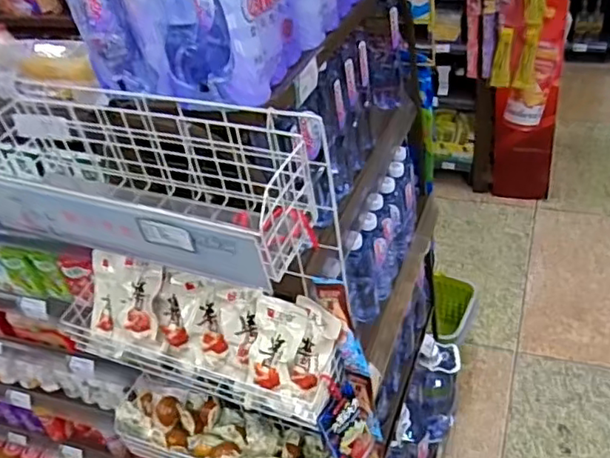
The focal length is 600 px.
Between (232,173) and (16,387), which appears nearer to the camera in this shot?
(232,173)

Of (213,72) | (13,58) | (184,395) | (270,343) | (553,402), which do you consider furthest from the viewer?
(553,402)

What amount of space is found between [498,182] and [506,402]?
0.983m

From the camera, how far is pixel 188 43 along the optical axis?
0.619 meters

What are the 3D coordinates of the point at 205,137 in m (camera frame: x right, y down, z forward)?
(-0.106, -0.098, 0.649)

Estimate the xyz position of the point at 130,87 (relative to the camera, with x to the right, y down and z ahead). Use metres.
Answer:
(-0.199, -0.162, 0.699)

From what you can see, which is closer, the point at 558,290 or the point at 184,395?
the point at 184,395

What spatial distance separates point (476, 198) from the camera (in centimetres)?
257.3

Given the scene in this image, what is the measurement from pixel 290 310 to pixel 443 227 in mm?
1841

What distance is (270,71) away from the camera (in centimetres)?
65.9

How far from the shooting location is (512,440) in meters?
1.722

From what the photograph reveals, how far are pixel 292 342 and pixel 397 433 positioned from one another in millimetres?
681

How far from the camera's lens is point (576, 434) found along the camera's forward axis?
67.02 inches

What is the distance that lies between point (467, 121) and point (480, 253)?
0.575 m

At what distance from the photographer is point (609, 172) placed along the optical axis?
251.8cm

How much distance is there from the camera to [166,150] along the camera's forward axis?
691 millimetres

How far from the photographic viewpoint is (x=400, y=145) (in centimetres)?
115.2

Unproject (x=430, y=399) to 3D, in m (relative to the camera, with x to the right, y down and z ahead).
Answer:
(0.323, 0.439, 1.518)

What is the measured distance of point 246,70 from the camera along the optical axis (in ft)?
2.028

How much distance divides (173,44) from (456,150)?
2050 millimetres

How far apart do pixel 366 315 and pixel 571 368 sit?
1.144 meters

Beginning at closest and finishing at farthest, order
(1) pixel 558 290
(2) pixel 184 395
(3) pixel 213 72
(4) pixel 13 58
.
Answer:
(3) pixel 213 72 → (4) pixel 13 58 → (2) pixel 184 395 → (1) pixel 558 290

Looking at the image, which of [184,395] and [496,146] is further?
[496,146]
